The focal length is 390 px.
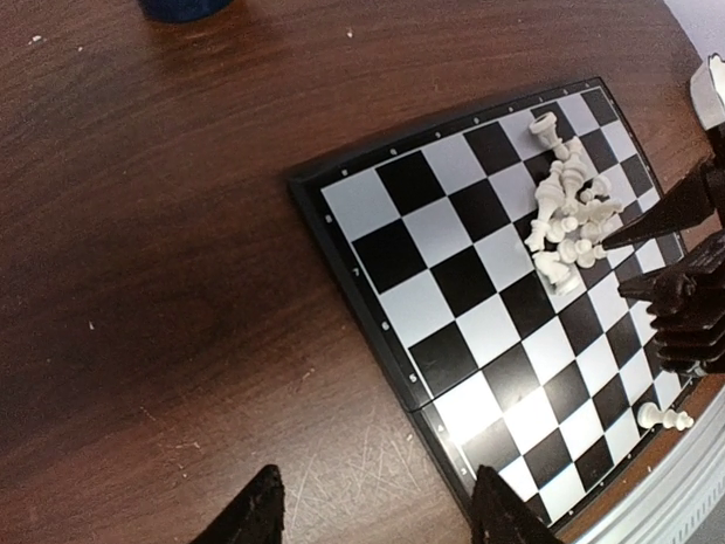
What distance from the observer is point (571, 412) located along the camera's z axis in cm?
21.7

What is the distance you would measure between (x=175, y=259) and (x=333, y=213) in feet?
0.302

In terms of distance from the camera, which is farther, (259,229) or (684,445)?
(684,445)

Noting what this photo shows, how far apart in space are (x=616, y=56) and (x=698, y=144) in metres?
0.141

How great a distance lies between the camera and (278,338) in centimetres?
20.8

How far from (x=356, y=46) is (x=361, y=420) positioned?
0.794 feet

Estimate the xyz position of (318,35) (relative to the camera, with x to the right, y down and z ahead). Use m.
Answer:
(-0.031, -0.164, 0.240)

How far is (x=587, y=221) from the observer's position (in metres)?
0.234

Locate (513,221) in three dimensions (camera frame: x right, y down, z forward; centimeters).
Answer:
(9.2, -3.1, 22.7)

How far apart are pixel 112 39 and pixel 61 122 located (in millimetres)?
72

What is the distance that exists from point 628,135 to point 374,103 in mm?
215

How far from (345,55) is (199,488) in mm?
285

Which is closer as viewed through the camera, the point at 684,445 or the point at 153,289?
the point at 153,289

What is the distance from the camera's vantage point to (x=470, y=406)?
0.675ft

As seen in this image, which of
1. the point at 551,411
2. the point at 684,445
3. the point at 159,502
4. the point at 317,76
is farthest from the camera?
the point at 684,445

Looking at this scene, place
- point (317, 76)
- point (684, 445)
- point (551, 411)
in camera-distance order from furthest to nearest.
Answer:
point (684, 445), point (317, 76), point (551, 411)

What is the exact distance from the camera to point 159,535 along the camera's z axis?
0.580 feet

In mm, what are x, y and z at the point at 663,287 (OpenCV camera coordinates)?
(88, 4, 92)

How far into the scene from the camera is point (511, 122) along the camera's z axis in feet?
0.781

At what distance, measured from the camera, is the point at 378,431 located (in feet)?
0.691

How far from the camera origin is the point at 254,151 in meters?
0.220

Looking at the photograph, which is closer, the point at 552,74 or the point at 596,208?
the point at 596,208

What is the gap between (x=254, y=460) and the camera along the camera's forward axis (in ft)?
0.642
